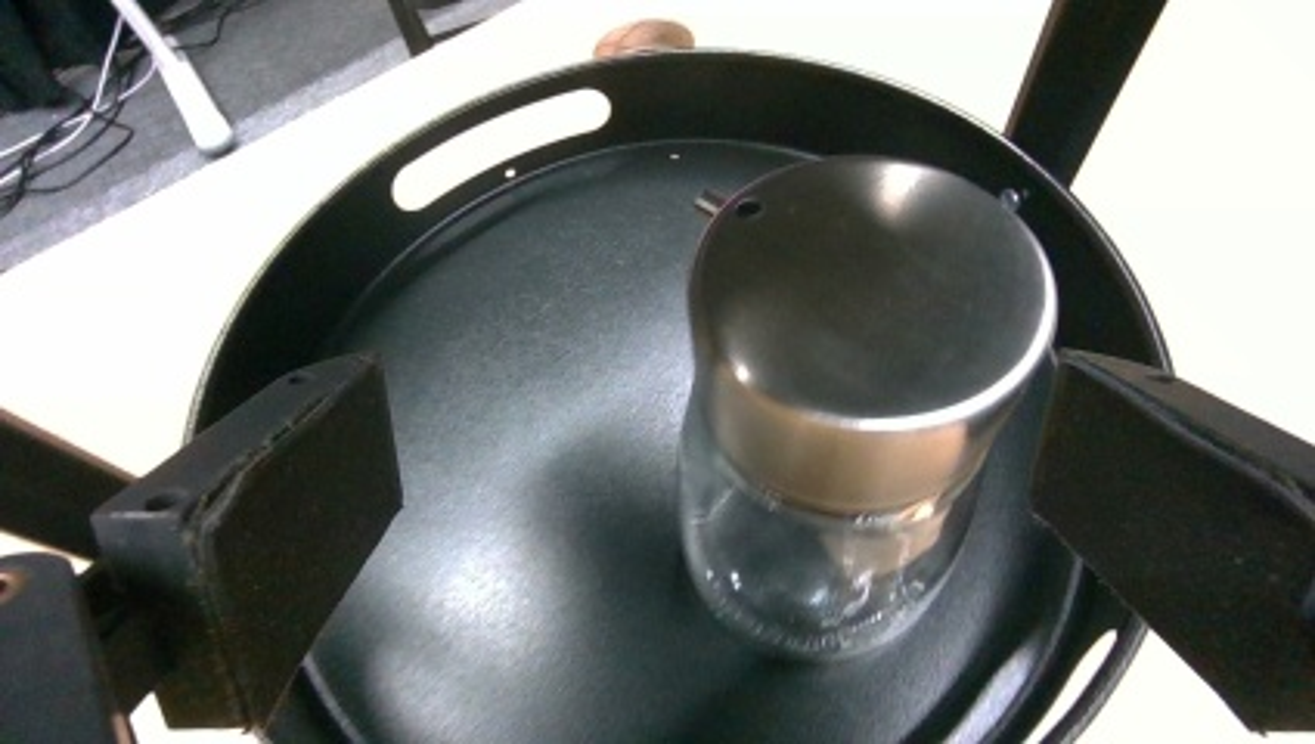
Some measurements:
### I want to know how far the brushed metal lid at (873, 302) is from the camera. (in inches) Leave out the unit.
3.7

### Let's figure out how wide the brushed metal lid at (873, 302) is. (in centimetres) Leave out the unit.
4.8

